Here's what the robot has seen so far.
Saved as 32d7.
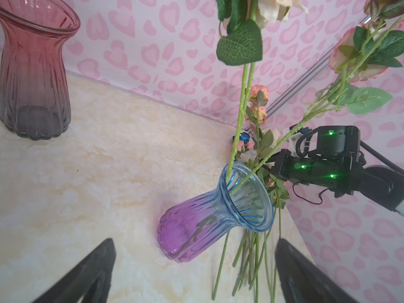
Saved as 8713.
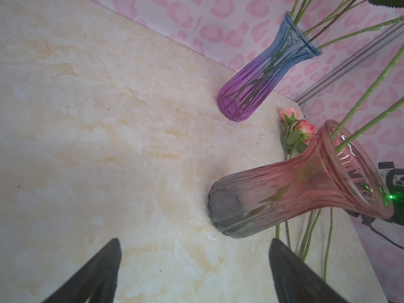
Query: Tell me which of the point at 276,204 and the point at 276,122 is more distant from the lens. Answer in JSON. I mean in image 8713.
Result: {"estimate": "point at 276,122"}
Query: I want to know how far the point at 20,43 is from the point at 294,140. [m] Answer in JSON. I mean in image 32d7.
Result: {"estimate_m": 0.560}
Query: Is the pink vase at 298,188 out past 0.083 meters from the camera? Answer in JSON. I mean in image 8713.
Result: {"estimate": true}
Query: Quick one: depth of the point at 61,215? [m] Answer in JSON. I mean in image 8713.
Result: {"estimate_m": 0.199}
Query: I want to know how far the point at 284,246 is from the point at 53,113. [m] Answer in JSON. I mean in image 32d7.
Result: {"estimate_m": 0.395}
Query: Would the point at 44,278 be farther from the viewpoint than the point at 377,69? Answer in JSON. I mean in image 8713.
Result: {"estimate": false}
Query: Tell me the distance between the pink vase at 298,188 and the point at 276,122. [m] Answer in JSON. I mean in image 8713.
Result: {"estimate_m": 0.453}
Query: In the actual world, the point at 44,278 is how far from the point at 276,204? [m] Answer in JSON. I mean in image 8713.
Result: {"estimate_m": 0.276}
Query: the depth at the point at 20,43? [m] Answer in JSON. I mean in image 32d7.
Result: {"estimate_m": 0.202}
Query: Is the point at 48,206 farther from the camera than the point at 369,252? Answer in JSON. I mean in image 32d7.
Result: {"estimate": false}
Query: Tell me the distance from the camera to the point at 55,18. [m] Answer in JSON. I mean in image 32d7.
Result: {"estimate_m": 0.237}
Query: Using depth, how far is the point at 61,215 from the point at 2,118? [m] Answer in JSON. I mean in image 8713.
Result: {"estimate_m": 0.142}
